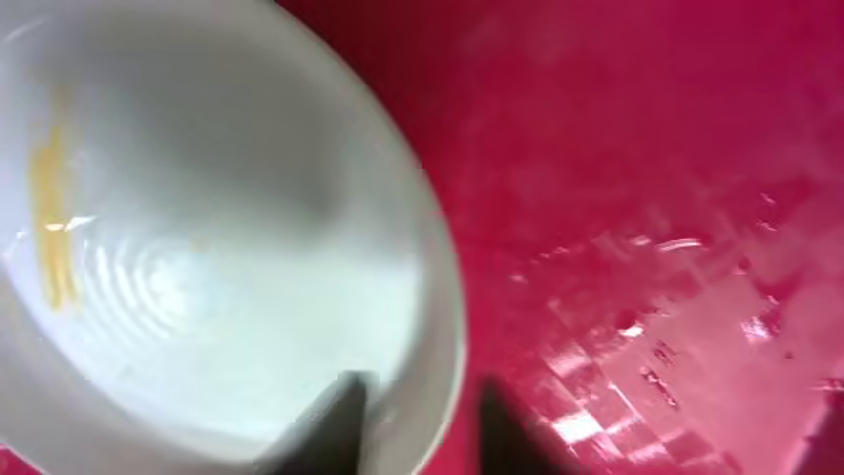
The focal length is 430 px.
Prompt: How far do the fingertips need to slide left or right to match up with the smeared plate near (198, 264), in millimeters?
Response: 63 mm to the left

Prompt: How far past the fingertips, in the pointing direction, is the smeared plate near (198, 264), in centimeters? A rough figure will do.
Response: 3 cm

